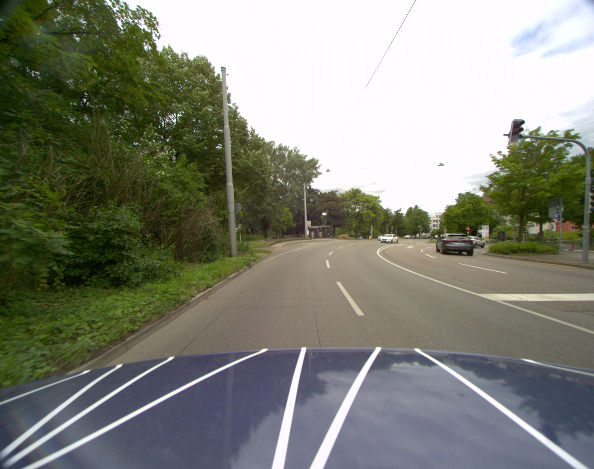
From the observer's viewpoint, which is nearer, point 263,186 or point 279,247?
point 263,186

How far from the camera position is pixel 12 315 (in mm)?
3412

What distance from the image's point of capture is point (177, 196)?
8.55 m

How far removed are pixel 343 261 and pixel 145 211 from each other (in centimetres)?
1042

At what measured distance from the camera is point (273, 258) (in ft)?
49.2

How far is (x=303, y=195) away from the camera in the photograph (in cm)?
4797

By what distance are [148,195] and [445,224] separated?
3131 inches

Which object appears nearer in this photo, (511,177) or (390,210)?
(511,177)

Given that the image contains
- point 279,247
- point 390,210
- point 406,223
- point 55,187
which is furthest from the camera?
point 390,210

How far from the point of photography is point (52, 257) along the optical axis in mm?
2912

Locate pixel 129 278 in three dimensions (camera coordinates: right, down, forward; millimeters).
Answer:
(-3858, 1025, 5246)

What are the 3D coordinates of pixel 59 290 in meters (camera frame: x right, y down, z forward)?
(-4.63, 1.09, 4.48)

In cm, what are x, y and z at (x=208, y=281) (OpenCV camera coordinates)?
(-266, 143, 678)

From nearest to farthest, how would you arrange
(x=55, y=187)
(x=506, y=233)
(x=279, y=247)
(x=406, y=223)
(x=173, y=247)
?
(x=55, y=187) < (x=173, y=247) < (x=279, y=247) < (x=506, y=233) < (x=406, y=223)

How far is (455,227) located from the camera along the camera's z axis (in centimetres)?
5665

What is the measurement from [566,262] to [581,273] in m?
3.14

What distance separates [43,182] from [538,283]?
498 inches

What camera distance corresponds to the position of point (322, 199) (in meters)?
50.2

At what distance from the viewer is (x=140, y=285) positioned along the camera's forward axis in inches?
207

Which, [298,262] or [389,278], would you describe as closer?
[389,278]

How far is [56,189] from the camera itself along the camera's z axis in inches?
163

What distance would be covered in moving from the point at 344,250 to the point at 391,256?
6162 mm

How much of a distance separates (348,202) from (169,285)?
47704 mm
